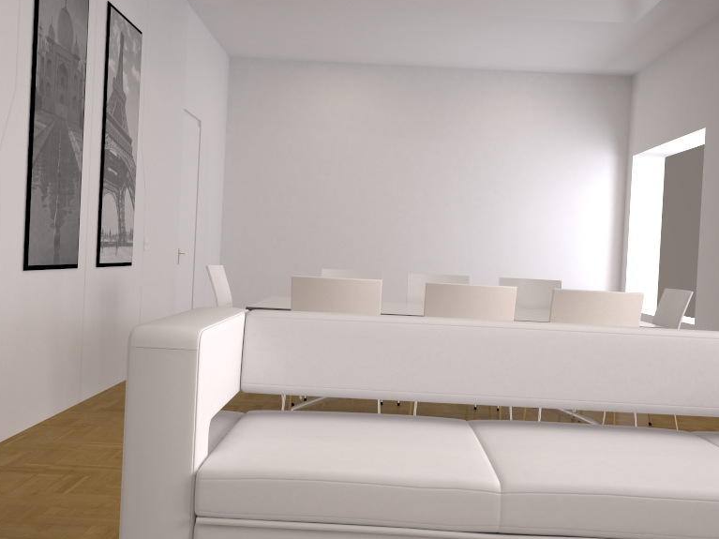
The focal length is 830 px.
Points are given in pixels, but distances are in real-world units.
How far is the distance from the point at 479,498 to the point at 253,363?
3.07 feet

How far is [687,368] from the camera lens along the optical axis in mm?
2637

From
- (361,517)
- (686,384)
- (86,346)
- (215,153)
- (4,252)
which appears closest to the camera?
(361,517)

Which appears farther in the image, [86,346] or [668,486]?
[86,346]

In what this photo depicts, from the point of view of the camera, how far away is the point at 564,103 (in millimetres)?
10645

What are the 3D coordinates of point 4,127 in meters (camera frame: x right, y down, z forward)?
(-1.77, -0.71, 4.15)

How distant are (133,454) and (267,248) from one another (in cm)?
877

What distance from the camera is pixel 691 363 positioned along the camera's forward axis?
264cm

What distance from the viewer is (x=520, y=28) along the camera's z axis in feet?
28.6

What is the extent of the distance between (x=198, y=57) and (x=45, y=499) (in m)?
6.49

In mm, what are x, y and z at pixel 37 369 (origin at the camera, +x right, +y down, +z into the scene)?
(-1818, 566, 4708)

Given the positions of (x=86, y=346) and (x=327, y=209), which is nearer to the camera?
(x=86, y=346)

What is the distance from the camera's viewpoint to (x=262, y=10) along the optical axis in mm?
8556

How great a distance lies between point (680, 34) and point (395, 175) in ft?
12.4

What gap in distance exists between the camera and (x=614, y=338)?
2661 millimetres

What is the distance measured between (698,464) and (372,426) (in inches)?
37.1

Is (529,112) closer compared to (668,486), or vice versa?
(668,486)

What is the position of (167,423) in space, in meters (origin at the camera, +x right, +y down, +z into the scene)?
(-0.47, 0.38, 2.05)

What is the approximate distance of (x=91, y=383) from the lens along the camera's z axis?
18.5 ft

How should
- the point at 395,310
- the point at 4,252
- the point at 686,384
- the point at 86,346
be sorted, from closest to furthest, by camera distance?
the point at 686,384 → the point at 4,252 → the point at 395,310 → the point at 86,346

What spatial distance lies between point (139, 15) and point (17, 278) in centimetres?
273

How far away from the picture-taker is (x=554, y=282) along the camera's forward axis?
6.33 meters

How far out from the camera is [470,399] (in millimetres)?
2642
